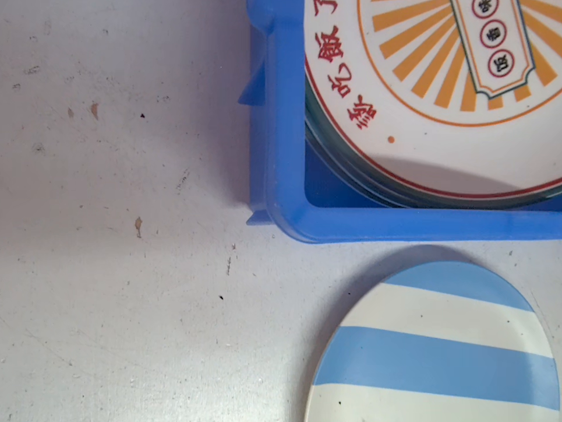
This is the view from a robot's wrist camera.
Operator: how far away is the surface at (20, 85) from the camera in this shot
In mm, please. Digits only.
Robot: 203
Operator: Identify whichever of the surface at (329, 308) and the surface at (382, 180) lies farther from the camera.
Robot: surface at (329, 308)
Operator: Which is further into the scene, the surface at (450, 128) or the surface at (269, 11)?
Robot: surface at (450, 128)
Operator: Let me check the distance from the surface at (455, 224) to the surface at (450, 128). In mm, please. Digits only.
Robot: 76
